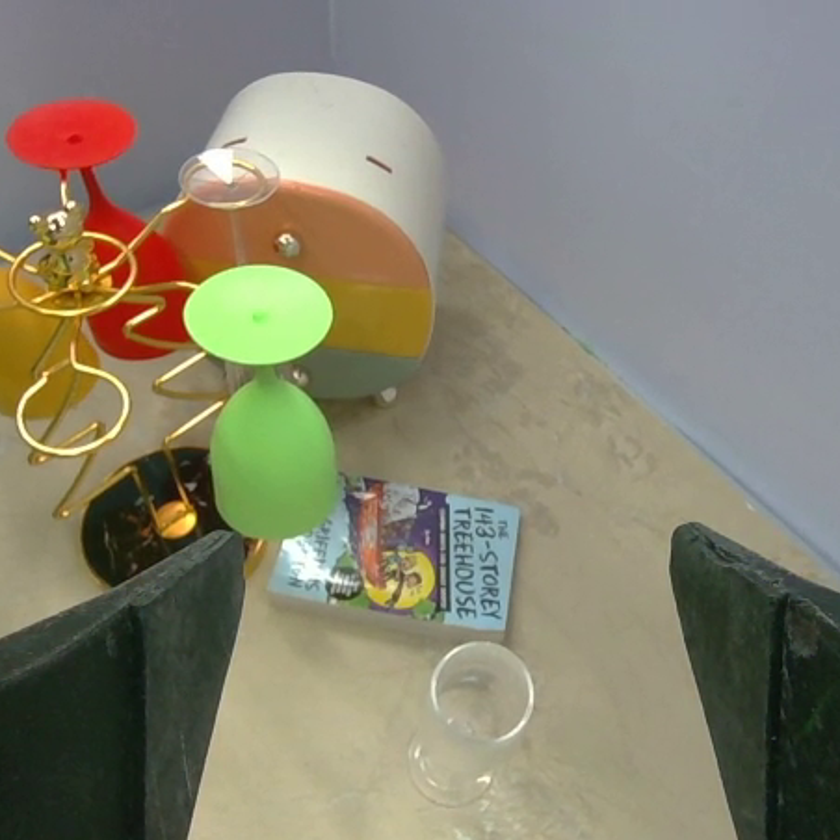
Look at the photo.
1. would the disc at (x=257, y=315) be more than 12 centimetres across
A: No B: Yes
A
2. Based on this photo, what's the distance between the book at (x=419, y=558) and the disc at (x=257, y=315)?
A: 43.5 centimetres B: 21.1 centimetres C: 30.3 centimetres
C
